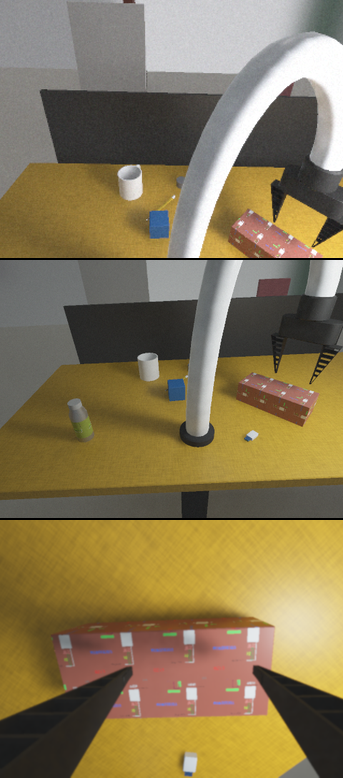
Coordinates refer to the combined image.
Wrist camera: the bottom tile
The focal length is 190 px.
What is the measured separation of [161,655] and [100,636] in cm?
5.6

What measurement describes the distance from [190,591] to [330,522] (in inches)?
6.21

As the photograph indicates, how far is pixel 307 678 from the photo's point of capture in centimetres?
22.9

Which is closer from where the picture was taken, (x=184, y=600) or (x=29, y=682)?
(x=184, y=600)

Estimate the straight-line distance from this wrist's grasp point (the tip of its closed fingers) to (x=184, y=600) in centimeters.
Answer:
10.8

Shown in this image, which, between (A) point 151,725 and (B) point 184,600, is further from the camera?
(A) point 151,725

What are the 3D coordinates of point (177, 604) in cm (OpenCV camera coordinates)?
(0.8, -5.1, 22.2)

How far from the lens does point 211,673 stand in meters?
0.173

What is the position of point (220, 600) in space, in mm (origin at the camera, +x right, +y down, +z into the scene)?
(58, -57, 214)

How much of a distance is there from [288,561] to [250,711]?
6.43 inches

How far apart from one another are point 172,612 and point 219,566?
74 mm

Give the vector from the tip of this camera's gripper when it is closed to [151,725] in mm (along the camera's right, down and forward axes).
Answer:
(-44, 93, 136)

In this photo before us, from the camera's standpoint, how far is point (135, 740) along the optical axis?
0.937 feet

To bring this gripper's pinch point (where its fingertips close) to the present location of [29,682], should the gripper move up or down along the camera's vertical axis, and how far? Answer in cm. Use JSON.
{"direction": "down", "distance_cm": 2.9}

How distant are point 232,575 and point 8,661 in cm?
30.0

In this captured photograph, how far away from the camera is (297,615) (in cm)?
20.8

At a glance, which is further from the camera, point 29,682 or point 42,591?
point 29,682

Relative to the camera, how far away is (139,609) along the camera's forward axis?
228mm

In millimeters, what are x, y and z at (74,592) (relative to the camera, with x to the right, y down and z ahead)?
(-110, -66, 231)

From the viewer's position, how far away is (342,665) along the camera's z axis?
218 millimetres

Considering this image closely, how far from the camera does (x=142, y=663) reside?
178mm

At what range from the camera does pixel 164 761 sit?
0.292 metres

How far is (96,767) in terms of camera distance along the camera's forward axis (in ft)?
1.011

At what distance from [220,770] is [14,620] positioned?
346mm
